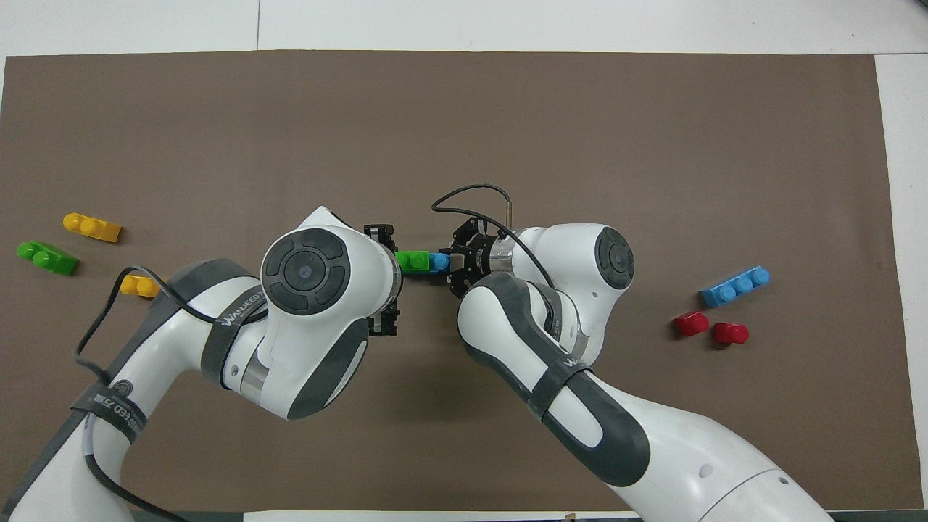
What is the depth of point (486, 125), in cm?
88.6
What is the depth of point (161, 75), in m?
0.898
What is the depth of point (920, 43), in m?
0.894
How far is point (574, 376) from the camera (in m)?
0.433
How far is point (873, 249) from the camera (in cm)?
85.3
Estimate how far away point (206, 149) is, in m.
0.880
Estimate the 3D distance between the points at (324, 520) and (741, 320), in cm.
77.2
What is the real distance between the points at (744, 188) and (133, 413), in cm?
93.2
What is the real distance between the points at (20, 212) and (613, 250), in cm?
100.7
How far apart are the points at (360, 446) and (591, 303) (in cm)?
49.0
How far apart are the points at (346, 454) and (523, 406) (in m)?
0.303
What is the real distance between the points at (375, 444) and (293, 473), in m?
0.144
